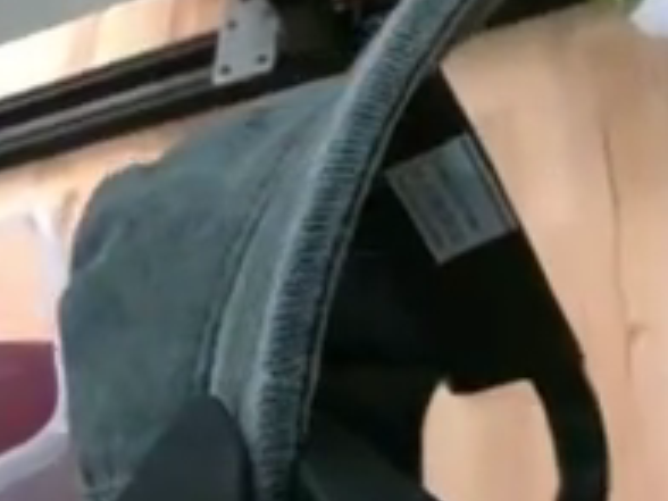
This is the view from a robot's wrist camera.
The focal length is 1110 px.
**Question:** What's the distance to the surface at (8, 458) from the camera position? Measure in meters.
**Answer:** 0.496 m.

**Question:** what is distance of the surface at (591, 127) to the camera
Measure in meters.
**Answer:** 0.706 m.

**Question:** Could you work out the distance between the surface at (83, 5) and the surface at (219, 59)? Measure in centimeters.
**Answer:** 203.1 cm.

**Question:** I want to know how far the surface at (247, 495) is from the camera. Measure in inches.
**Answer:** 3.3 in.

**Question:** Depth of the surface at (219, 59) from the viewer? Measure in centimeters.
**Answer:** 84.3 cm.

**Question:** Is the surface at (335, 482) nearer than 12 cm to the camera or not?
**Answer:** Yes.

